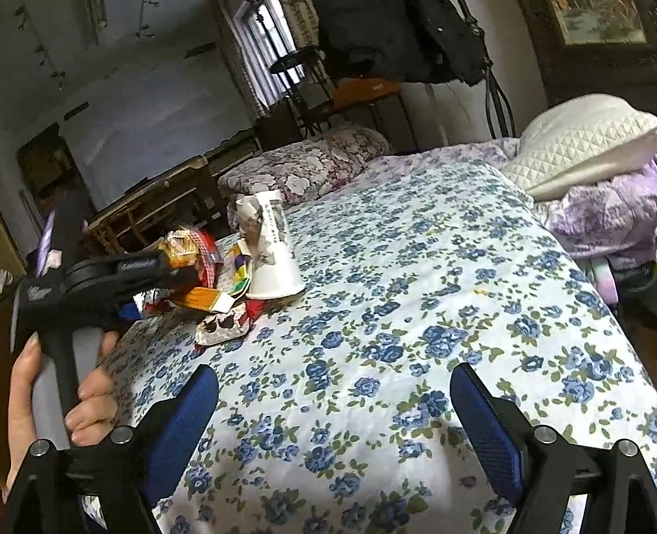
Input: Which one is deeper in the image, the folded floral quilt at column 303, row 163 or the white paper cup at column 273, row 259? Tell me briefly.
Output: That's the folded floral quilt.
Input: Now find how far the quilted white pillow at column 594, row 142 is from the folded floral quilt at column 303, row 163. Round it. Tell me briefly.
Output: Roughly 48in.
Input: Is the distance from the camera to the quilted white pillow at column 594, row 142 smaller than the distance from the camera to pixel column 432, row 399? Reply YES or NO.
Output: NO
